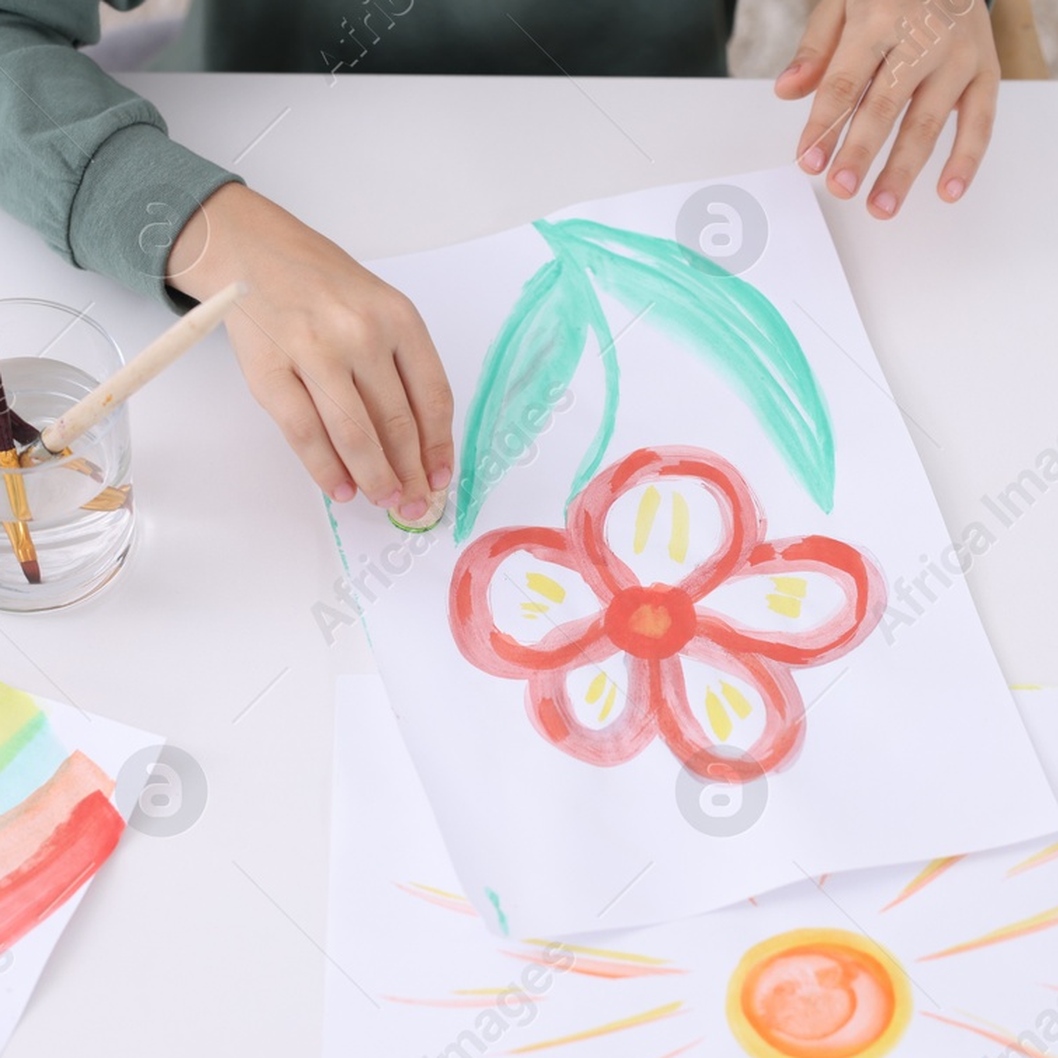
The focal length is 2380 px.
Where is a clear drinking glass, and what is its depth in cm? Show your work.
Location: (46, 485)
Opposite edges: (27, 610), (28, 301)
Apparent span = √((28 - 27)² + (610 - 301)²) = 309 px
True span ≈ 11.2 cm
Distance from the camera = focal length × true span / apparent span = 2380 × 11.2 / 309 = 86.3 cm
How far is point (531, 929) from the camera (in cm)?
80.5
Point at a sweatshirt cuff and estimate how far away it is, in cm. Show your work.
Location: (139, 206)
Opposite edges: (110, 276), (168, 135)
Apparent span = √((168 - 110)² + (276 - 135)²) = 152 px
True span ≈ 5.9 cm
Distance from the camera = focal length × true span / apparent span = 2380 × 5.9 / 152 = 92.4 cm
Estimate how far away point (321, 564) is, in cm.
88.3
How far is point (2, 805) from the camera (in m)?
0.832
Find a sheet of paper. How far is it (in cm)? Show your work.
Location: (678, 575)
Opposite edges: (592, 205), (760, 890)
Apparent span = √((760 - 592)² + (890 - 205)²) = 705 px
True span ≈ 25.9 cm
Distance from the camera = focal length × true span / apparent span = 2380 × 25.9 / 705 = 87.4 cm
